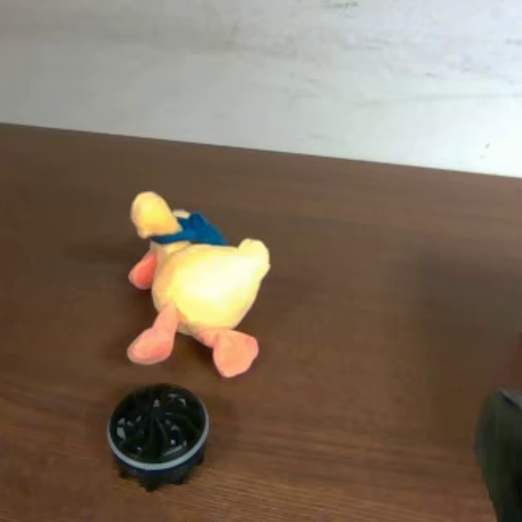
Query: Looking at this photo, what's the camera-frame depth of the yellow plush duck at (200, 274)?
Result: 323 mm
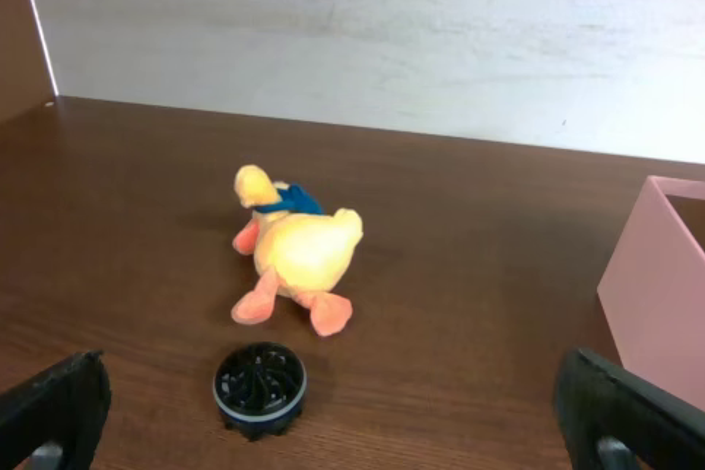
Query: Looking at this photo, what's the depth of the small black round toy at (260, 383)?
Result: 259 mm
